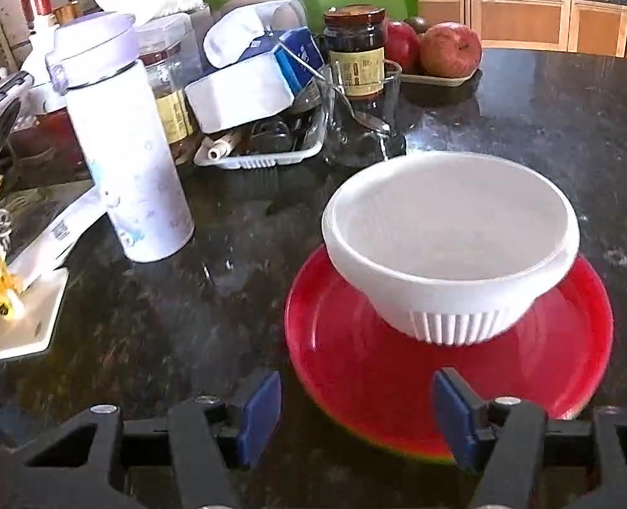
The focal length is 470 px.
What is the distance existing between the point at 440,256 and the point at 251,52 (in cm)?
28.6

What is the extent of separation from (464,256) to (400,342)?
6.2 centimetres

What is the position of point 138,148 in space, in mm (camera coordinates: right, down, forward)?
(-127, -76, 318)

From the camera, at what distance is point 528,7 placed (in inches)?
86.53

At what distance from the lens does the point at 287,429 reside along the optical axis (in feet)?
0.791

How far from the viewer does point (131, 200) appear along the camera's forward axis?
1.104 ft

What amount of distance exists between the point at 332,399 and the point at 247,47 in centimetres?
36.4

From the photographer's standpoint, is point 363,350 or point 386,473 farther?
point 363,350

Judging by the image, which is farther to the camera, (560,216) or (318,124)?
(318,124)

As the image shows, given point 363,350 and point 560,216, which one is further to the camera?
point 363,350

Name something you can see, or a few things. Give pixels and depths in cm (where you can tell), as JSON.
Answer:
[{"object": "red plates", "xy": [352, 362], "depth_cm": 25.5}, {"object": "white bottle", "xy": [123, 140], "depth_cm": 30.9}, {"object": "sauce jar", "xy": [353, 47], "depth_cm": 44.7}, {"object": "white bowl", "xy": [448, 249], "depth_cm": 26.5}, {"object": "glass", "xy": [362, 108]}]

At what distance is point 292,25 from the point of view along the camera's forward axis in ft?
1.922

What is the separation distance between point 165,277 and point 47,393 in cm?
12.8

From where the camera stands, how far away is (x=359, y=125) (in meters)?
0.435

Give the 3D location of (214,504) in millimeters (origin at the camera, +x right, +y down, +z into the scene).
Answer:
(-16, 37, 63)

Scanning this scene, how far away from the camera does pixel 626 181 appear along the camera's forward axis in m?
0.373

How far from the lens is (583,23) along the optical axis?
217.6 cm

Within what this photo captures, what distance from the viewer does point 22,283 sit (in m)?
0.355
